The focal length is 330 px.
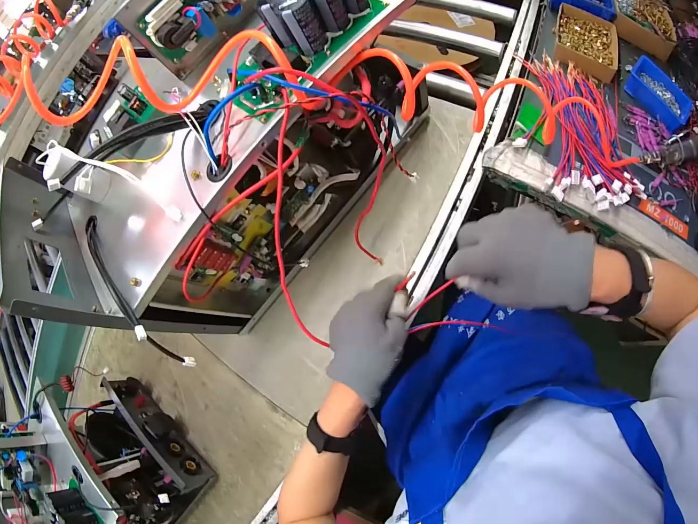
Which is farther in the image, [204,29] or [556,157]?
[556,157]

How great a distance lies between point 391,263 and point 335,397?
0.243 metres

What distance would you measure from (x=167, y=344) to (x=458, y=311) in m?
0.562

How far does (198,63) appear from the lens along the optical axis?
0.336m

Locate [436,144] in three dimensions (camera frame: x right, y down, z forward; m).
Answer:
(0.149, -0.195, 0.514)

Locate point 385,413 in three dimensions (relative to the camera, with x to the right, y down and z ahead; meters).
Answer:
(0.065, 0.264, 0.528)

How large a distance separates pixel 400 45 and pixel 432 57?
10.3cm

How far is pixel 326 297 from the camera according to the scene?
0.517 metres

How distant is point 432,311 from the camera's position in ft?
2.059

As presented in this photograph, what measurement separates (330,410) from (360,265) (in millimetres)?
250

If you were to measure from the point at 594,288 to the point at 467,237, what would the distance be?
125 mm

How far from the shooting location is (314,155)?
525mm

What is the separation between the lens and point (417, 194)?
50.9cm

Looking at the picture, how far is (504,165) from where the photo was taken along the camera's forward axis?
44.9 cm

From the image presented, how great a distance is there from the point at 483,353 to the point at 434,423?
14.1 cm

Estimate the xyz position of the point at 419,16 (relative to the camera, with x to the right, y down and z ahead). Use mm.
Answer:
(436, -1433, 1516)

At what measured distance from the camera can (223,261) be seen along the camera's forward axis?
1.245 ft

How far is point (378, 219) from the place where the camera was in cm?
51.8

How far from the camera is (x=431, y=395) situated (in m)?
0.487
